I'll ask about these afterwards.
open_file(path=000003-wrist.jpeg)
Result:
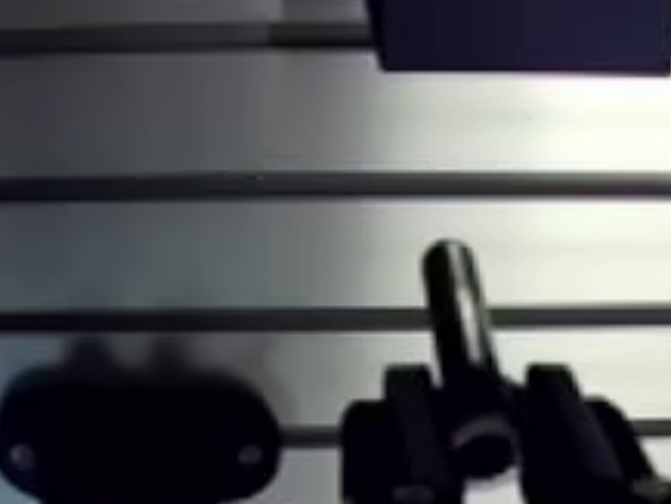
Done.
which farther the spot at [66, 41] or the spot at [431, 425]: spot at [66, 41]
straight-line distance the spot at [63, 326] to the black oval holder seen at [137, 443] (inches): 1.9
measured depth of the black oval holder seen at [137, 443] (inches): 16.1
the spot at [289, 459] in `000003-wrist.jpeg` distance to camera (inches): 17.0
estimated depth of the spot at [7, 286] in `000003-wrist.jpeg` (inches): 15.3
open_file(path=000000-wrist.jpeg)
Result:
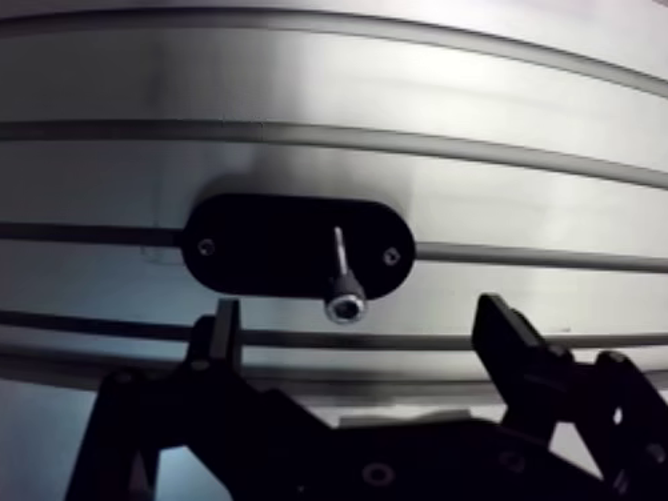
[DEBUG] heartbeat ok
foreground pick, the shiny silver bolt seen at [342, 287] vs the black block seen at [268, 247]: shiny silver bolt
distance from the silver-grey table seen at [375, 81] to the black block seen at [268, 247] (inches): 3.4
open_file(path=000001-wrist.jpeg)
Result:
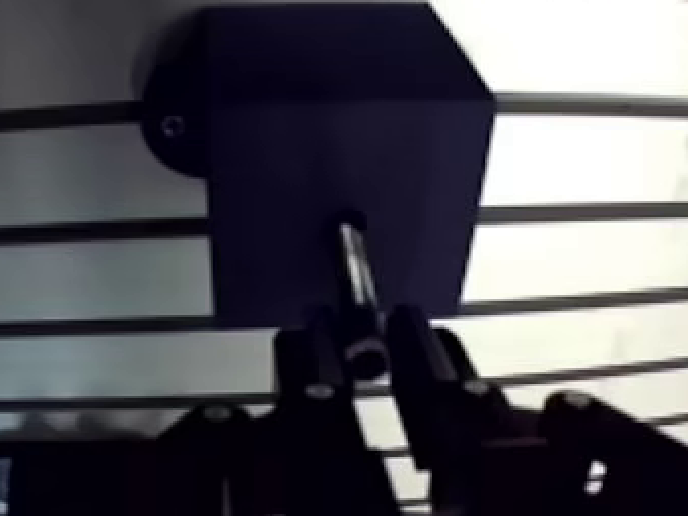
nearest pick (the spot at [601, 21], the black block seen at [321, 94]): black block seen at [321, 94]
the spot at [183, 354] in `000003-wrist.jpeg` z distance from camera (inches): 16.0
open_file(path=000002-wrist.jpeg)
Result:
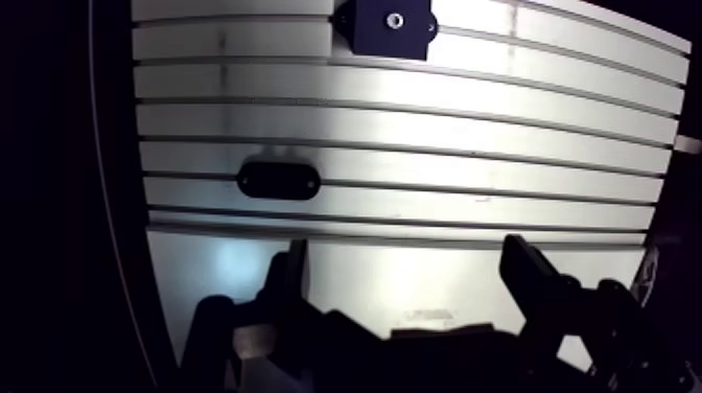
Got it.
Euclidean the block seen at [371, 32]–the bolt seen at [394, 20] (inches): 1.0
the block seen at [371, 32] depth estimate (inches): 14.3
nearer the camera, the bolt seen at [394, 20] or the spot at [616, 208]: bolt seen at [394, 20]
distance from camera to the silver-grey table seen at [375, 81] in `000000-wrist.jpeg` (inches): 8.4
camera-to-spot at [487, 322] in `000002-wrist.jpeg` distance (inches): 23.0
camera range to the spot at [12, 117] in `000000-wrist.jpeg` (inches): 7.7
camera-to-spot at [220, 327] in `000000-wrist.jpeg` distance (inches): 5.7
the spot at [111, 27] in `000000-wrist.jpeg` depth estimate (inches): 7.5
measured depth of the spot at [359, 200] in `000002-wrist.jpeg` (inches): 20.2
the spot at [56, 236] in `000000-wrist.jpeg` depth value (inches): 8.7
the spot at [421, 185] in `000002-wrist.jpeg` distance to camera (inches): 20.0
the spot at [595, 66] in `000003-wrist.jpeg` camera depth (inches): 11.4
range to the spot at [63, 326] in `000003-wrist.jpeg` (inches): 15.8
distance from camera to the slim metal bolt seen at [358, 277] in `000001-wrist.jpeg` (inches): 7.5
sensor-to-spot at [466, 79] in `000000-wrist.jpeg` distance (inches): 8.5
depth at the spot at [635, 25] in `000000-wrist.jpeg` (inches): 8.4
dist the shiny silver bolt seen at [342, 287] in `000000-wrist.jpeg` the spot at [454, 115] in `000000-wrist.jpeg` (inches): 3.8
